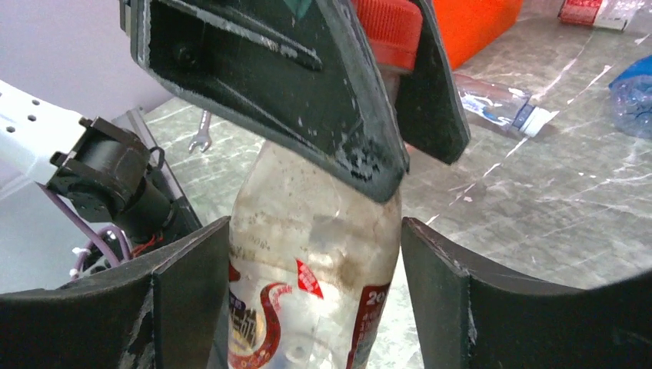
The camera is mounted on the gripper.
Out of the small wrench at x=202, y=141 and the red cap at x=390, y=18, the one positioned closer to the gripper's fingertips is the red cap.
Compared with the red cap at x=390, y=18, the bottle at x=492, y=100 sits to the right in the photo.
the depth move for the bottle at x=492, y=100 to reach the red cap at x=390, y=18, relative to the camera, is closer
